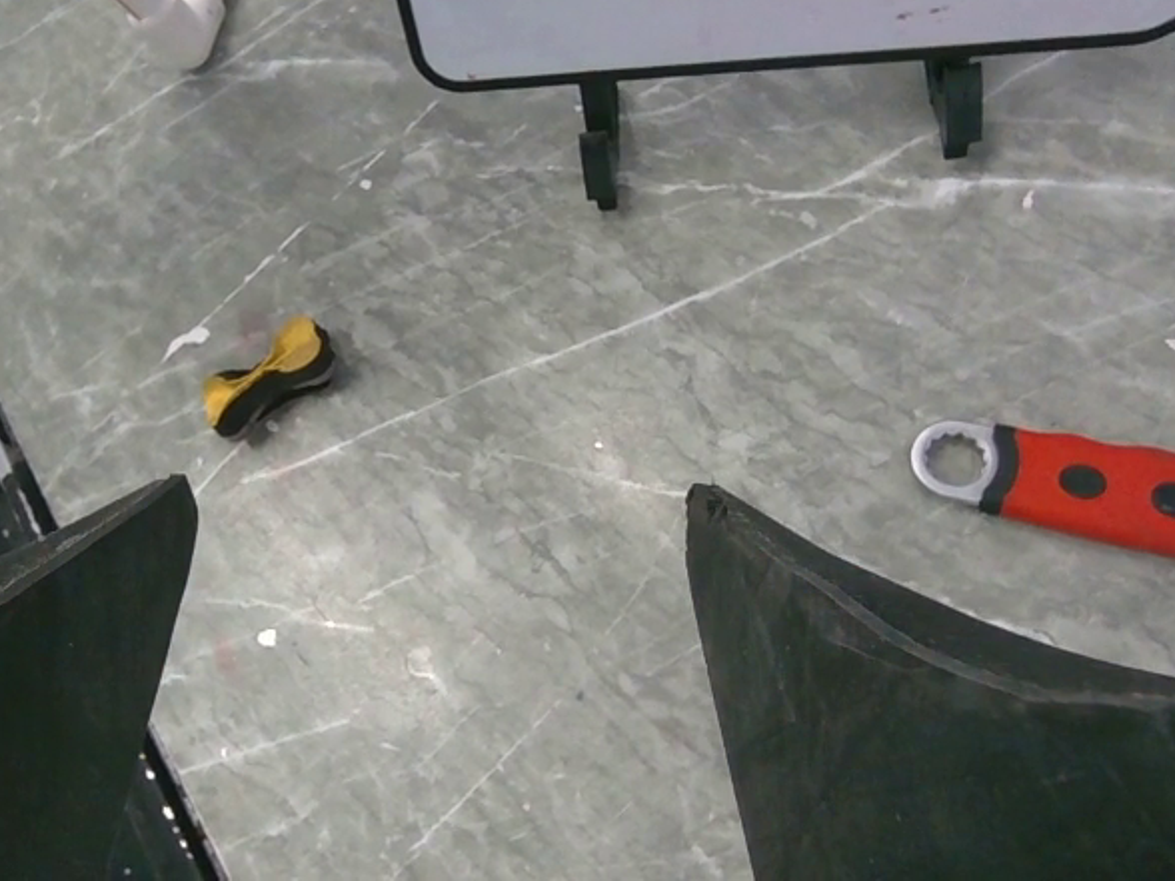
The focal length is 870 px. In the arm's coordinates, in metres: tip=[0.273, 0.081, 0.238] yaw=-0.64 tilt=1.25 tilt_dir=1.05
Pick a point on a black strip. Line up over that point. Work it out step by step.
Black strip: at (1002, 482)
Spot straight below the gripper: (654, 630)
Gap right in the image ≈ 0.132 m
Gap up in the image ≈ 0.046 m
Image right, in the arm's axes = (cos(yaw), sin(yaw)) = (cos(-0.64), sin(-0.64)) = (0.802, -0.597)
Image up, in the arm's axes = (-sin(yaw), cos(yaw)) = (0.597, 0.802)
Move = gap right × image right + gap up × image up = 0.132 × (0.802, -0.597) + 0.046 × (0.597, 0.802) = (0.133, -0.042) m
Goal = tip + move = (0.273, 0.081) + (0.133, -0.042) = (0.406, 0.039) m
Distance to move = √(0.133² + (-0.042)²) = 0.139 m
Lined up before moving (within 0.02 m)? 0.139 ≥ 0.02, so no
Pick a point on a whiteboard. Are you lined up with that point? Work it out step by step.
Whiteboard: at (536, 0)
Spot straight below the gripper: (654, 630)
Gap right in the image ≈ -0.013 m
Gap up in the image ≈ 0.241 m
Image right, in the arm's axes = (cos(yaw), sin(yaw)) = (cos(-0.64), sin(-0.64)) = (0.802, -0.597)
Image up, in the arm's axes = (-sin(yaw), cos(yaw)) = (0.597, 0.802)
Move = gap right × image right + gap up × image up = -0.013 × (0.802, -0.597) + 0.241 × (0.597, 0.802) = (0.133, 0.201) m
Goal = tip + move = (0.273, 0.081) + (0.133, 0.201) = (0.406, 0.282) m
Distance to move = √(0.133² + 0.201²) = 0.241 m
Lined up (within 0.02 m)? 0.241 ≥ 0.02, so no
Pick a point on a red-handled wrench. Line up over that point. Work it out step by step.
Red-handled wrench: at (1154, 502)
Spot straight below the gripper: (654, 630)
Gap right in the image ≈ 0.176 m
Gap up in the image ≈ 0.034 m
Image right, in the arm's axes = (cos(yaw), sin(yaw)) = (cos(-0.64), sin(-0.64)) = (0.802, -0.597)
Image up, in the arm's axes = (-sin(yaw), cos(yaw)) = (0.597, 0.802)
Move = gap right × image right + gap up × image up = 0.176 × (0.802, -0.597) + 0.034 × (0.597, 0.802) = (0.161, -0.078) m
Goal = tip + move = (0.273, 0.081) + (0.161, -0.078) = (0.434, 0.003) m
Distance to move = √(0.161² + (-0.078)²) = 0.179 m
Lined up before moving (within 0.02 m)? 0.179 ≥ 0.02, so no
